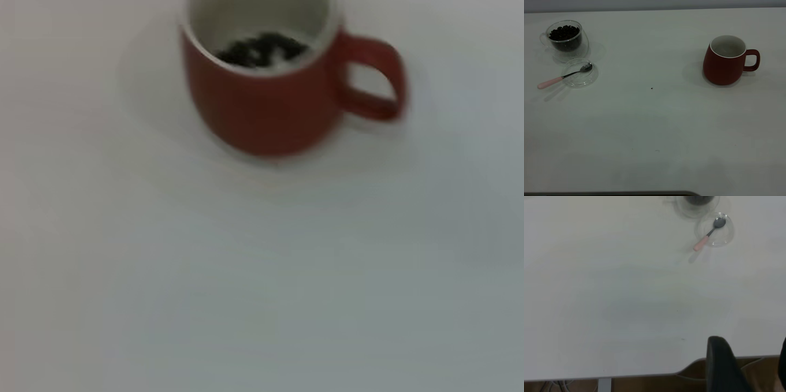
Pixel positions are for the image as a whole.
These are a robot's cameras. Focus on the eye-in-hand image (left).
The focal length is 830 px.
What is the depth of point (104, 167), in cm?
49.1
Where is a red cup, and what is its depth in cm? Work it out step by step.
Position in the image: (263, 84)
Endpoints: (185, 69), (403, 69)
Size in pixels = 403 - 185 = 218 px
Real size ~ 11.8 cm
Distance = focal length * real size / size in pixels = 830 * 11.8 / 218 = 44.9 cm
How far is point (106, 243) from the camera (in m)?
0.479
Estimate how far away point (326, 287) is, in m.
0.478
